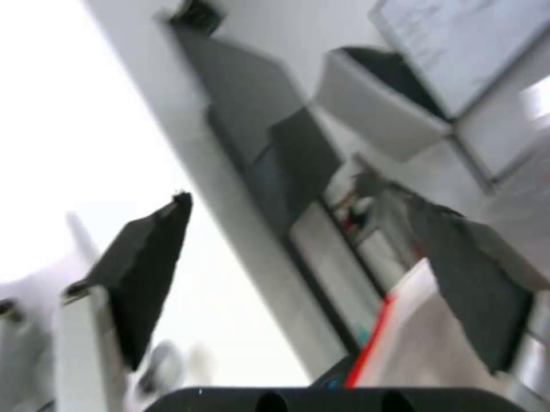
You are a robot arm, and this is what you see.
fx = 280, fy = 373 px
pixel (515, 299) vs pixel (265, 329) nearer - Pixel (515, 299).
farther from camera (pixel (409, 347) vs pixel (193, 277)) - Pixel (193, 277).
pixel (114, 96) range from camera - 0.955 metres.
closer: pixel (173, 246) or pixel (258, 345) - Pixel (173, 246).
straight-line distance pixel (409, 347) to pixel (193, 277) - 0.707 metres.
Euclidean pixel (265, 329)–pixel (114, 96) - 0.780 metres.
